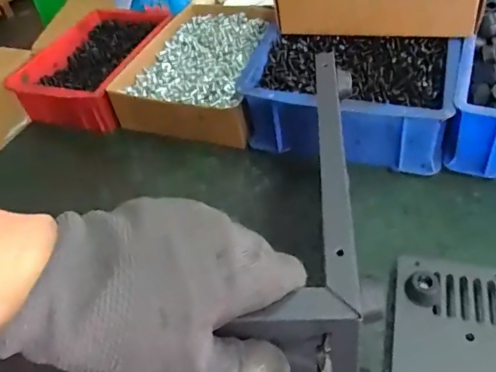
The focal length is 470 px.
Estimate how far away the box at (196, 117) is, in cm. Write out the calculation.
Edge pixels: (121, 126), (272, 9)
True size ≈ 23.5 cm
Size in pixels = √((272 − 121)² + (126 − 9)²) = 191 px
Distance = focal length × true size / size in pixels = 470 × 23.5 / 191 = 57.8 cm
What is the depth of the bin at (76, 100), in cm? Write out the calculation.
Edge pixels: (31, 120), (169, 13)
True size ≈ 22.8 cm
Size in pixels = √((169 − 31)² + (120 − 13)²) = 175 px
Distance = focal length × true size / size in pixels = 470 × 22.8 / 175 = 61.2 cm
